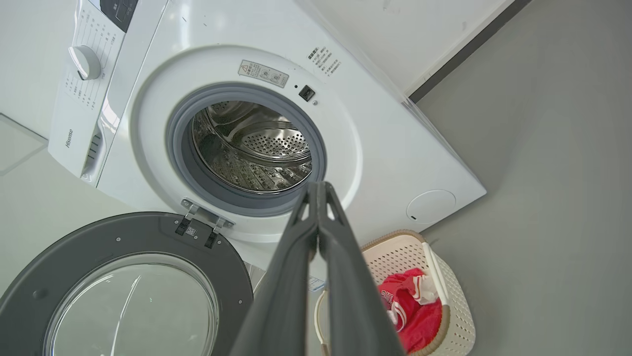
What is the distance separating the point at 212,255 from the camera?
1.924ft

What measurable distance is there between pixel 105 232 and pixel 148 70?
33.8cm

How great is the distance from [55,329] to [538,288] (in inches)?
34.07

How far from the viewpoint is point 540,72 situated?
0.628 m

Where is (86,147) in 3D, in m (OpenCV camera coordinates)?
(-0.484, -0.061, 0.503)

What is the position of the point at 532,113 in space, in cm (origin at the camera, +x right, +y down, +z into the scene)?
(55.2, -15.7, 59.3)

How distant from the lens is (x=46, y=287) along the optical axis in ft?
1.356

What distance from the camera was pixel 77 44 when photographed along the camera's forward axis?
0.391m

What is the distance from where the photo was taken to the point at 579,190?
436 mm

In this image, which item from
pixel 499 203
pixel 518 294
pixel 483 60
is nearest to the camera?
pixel 518 294

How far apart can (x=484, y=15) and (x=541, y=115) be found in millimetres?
481

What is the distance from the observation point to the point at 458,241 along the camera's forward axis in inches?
22.76

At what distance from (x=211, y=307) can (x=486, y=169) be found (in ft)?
2.471

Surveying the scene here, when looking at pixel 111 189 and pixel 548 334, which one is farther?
pixel 111 189

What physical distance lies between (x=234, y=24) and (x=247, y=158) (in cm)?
64.5

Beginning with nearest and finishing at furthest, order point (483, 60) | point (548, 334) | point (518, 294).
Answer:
point (548, 334), point (518, 294), point (483, 60)

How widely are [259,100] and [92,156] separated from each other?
402 millimetres

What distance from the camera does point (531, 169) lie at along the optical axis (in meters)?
0.528

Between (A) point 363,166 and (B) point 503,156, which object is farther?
(B) point 503,156

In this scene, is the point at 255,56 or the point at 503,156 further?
the point at 503,156

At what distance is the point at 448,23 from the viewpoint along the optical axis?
83.6 centimetres

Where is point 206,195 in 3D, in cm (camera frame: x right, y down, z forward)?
(-26.6, 4.8, 60.1)

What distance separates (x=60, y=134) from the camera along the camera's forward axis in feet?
1.627
